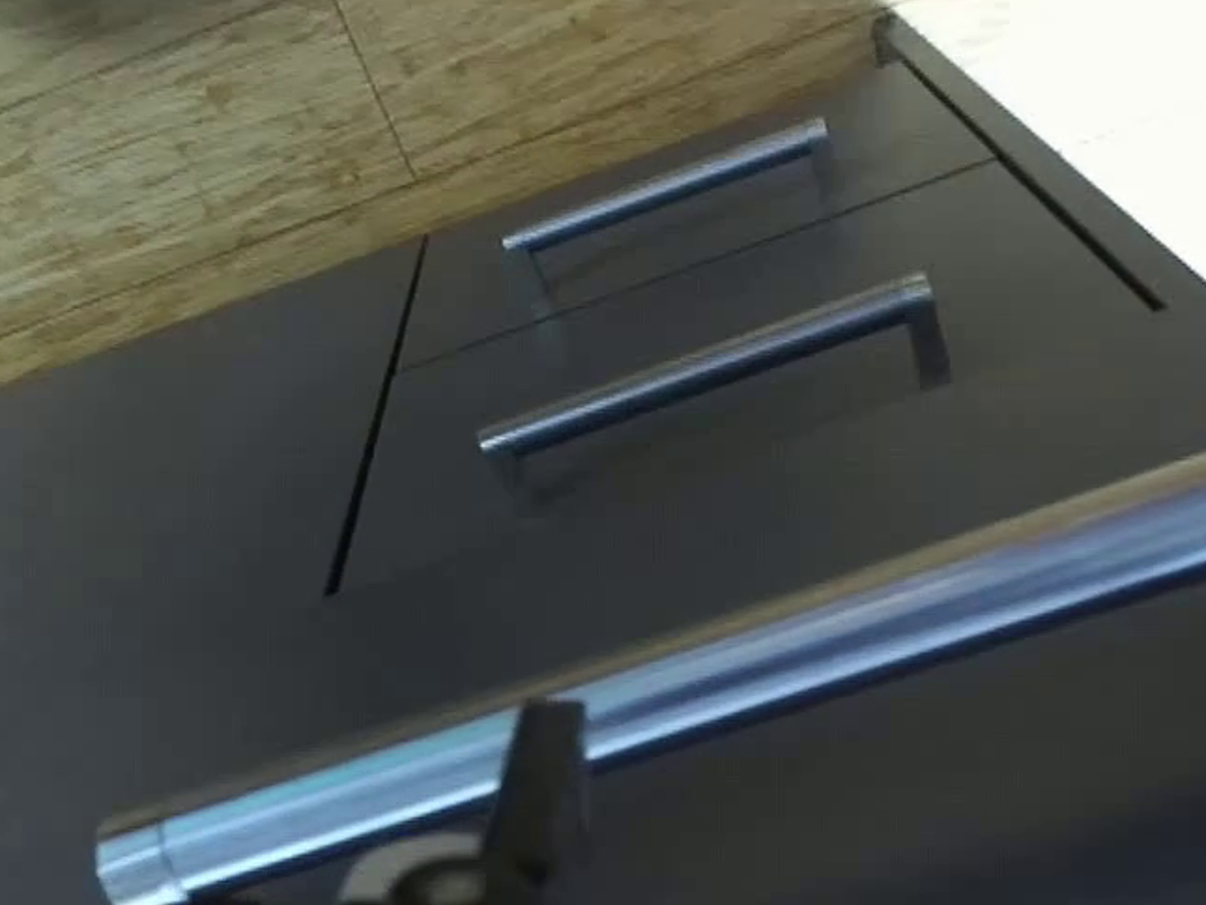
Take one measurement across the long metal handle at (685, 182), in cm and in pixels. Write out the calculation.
Real span ≈ 17.8 cm
Edge pixels: (503, 249), (828, 130)
Apparent span = √((828 - 503)² + (249 - 130)²) = 346 px
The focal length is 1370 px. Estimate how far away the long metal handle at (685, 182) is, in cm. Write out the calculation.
Depth = focal length × real span / apparent span = 1370 × 17.8 / 346 = 70.5 cm
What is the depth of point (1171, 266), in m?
0.52
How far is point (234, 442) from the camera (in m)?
0.70
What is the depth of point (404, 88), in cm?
95.5
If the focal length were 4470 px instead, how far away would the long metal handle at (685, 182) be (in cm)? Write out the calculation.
Depth = focal length × real span / apparent span = 4470 × 17.8 / 346 = 230.0 cm
